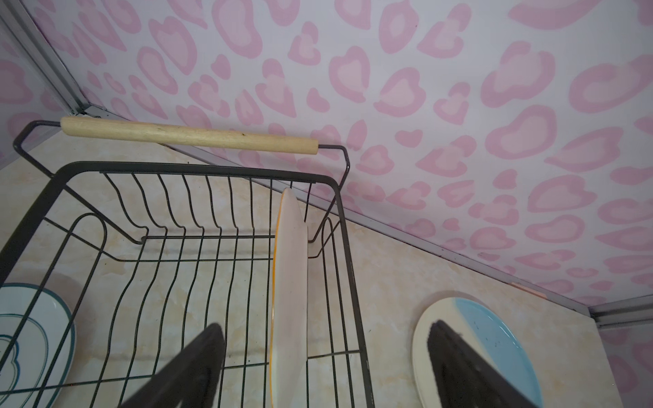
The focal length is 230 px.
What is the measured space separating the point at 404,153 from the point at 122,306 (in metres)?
0.460

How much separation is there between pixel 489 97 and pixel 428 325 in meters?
0.323

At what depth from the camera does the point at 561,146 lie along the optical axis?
11.17 inches

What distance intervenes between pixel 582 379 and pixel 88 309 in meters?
0.777

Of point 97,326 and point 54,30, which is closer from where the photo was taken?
point 97,326

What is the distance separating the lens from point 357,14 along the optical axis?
25.4cm

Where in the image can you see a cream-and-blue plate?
[495, 328]

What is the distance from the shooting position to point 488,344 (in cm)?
37.7

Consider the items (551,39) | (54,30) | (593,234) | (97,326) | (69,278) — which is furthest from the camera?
(54,30)

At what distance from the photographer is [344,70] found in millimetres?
300

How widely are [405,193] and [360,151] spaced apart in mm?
115

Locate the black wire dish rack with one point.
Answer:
[187, 136]

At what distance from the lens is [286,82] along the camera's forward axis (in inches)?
13.22

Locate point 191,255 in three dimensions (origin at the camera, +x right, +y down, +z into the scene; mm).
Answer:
(-216, 76, 370)

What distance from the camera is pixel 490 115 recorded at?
284 mm

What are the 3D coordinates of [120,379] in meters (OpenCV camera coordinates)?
(-0.249, 0.199, 0.277)

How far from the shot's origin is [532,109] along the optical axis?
266 millimetres

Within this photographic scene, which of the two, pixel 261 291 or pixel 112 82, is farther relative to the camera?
pixel 112 82

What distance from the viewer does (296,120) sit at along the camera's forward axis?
1.241 ft
